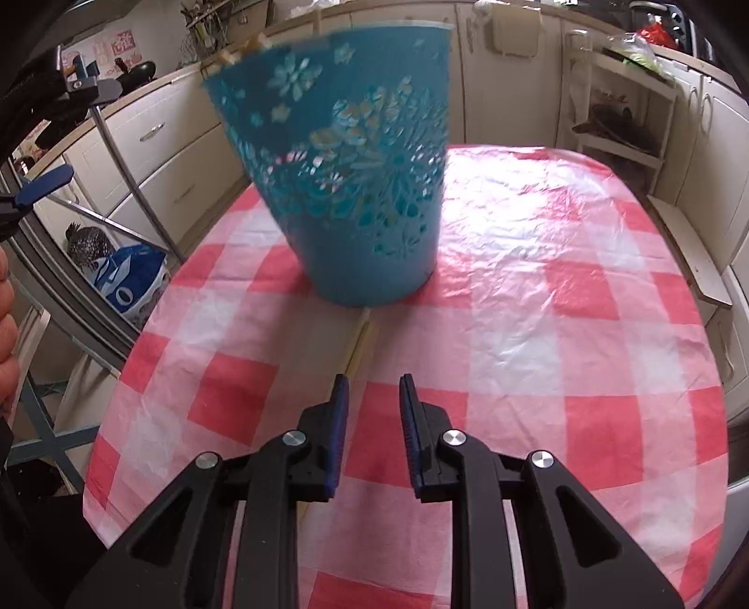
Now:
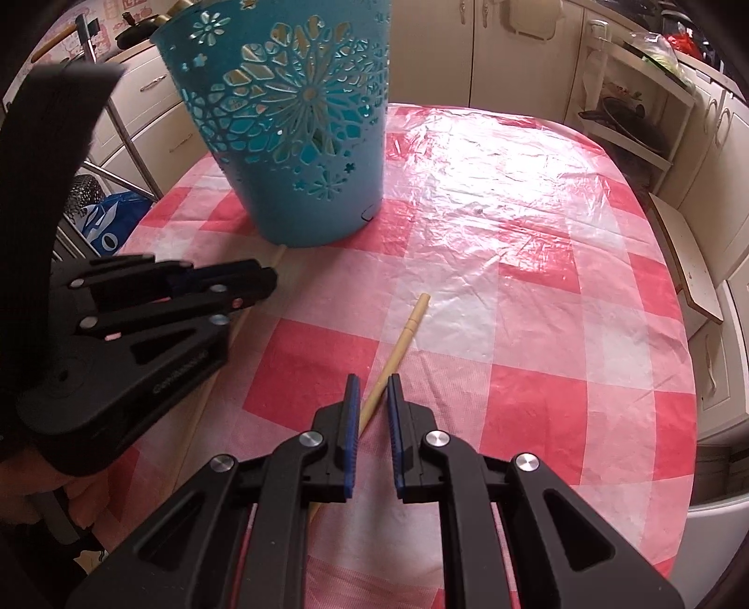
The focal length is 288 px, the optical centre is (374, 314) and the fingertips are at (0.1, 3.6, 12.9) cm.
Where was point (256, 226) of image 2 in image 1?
[312, 286]
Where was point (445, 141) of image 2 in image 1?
[476, 185]
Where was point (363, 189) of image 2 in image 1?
[427, 245]
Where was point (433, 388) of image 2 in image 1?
[522, 426]
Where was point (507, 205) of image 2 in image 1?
[546, 245]
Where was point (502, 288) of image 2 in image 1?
[559, 327]
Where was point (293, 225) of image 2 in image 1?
[363, 285]
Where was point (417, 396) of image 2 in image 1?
[510, 434]
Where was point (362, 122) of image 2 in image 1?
[434, 184]
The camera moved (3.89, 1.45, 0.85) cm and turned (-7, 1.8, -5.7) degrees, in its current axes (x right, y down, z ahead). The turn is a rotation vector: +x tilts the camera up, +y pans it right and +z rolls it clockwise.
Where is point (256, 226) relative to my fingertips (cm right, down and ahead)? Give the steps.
Match in image 1: (312, 286)
Lens distortion: too large to triangulate
Depth ≈ 17.3 cm
Right of the camera ≈ -7.9 cm
Down from the camera ≈ -5.9 cm
Offset = (right, down, depth) − fingertips = (-7.9, -5.9, 17.3) − (0.1, 3.6, 12.9) = (-8.0, -9.5, 4.4) cm
Would the fingertips close on that exact spot? no
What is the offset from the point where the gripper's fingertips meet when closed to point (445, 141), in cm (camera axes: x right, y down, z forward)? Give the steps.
Match in image 1: (476, 185)
Lens distortion: too large to triangulate
Depth ≈ 22.9 cm
Right of the camera ≈ 6.7 cm
Down from the camera ≈ -16.2 cm
Offset = (right, down, depth) − fingertips = (6.7, -16.2, 22.9) − (0.1, 3.6, 12.9) = (6.6, -19.8, 10.0) cm
Would the fingertips close on that exact spot? no
